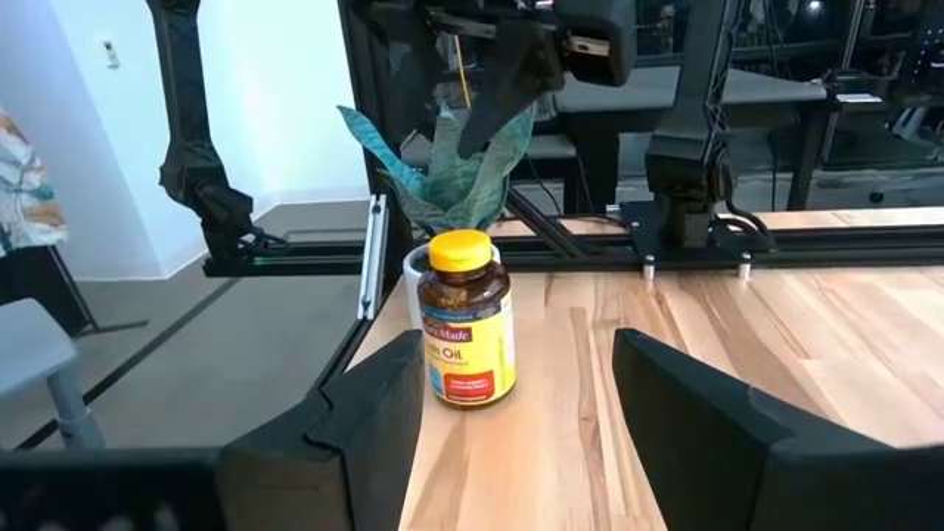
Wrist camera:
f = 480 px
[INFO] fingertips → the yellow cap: 23.1 cm.
